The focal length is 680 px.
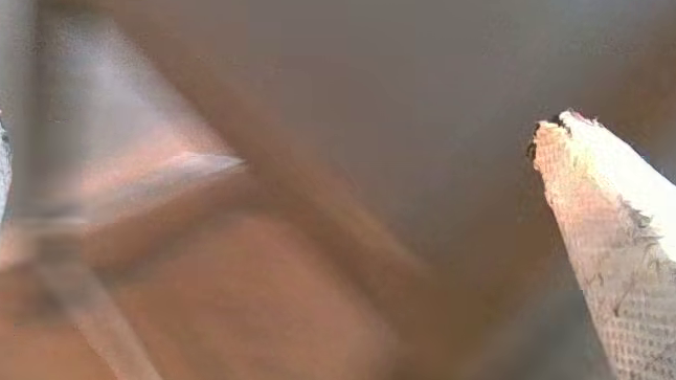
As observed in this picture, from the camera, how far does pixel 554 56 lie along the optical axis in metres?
0.42

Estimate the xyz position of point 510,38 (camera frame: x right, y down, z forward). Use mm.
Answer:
(99, -90, 424)

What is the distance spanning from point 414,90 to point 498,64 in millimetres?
64

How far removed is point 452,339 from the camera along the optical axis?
1.016 feet

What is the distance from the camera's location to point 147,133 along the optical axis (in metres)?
1.09

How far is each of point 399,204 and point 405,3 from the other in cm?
16.6

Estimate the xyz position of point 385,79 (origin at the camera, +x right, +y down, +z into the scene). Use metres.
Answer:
(0.023, -0.058, 0.366)

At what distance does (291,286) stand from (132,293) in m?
0.22

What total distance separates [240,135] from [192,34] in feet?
0.21

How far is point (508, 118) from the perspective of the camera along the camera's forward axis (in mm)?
369

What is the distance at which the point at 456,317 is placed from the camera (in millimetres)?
302

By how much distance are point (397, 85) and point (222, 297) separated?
61.0 centimetres

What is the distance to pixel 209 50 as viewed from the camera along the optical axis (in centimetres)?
34.2

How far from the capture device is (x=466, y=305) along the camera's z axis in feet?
0.97

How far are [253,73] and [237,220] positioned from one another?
691mm

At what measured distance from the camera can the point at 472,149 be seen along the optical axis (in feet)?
1.13

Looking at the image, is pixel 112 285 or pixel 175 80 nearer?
pixel 175 80

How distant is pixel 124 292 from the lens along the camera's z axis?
0.86 meters

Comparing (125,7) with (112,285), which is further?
(112,285)

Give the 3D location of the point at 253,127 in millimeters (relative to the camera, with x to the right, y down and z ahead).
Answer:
(-41, -30, 322)

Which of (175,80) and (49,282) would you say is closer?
(175,80)
